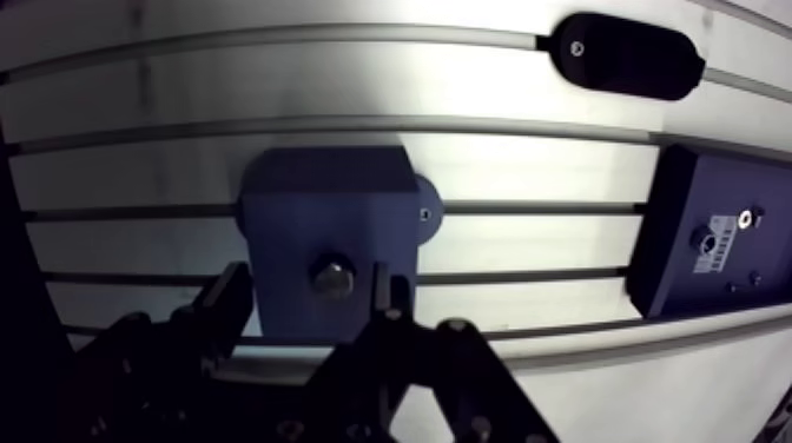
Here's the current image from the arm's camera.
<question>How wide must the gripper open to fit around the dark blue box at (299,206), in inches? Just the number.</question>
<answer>2.9</answer>
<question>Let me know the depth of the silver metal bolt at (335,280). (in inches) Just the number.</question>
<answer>7.5</answer>
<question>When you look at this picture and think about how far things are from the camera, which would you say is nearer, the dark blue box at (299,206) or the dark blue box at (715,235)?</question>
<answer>dark blue box at (299,206)</answer>
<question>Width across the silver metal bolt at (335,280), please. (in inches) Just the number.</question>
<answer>0.6</answer>
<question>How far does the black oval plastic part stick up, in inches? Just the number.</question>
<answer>1.5</answer>
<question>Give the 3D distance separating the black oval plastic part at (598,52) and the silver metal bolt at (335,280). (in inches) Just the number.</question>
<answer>7.1</answer>
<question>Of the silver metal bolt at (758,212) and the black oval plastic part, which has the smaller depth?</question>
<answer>black oval plastic part</answer>
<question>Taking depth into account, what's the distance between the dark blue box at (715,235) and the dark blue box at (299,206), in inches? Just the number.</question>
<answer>12.0</answer>
